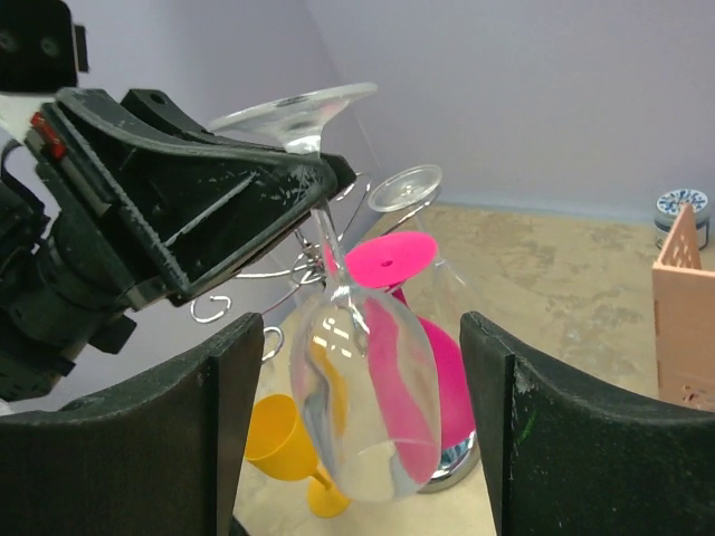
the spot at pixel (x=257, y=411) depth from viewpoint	52.5 cm
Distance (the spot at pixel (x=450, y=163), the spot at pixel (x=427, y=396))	79.3 cm
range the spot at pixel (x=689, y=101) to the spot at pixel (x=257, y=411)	67.8 cm
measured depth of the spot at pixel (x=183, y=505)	8.3 cm
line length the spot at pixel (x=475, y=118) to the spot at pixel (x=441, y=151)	12.2 cm
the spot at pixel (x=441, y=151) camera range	90.9 cm
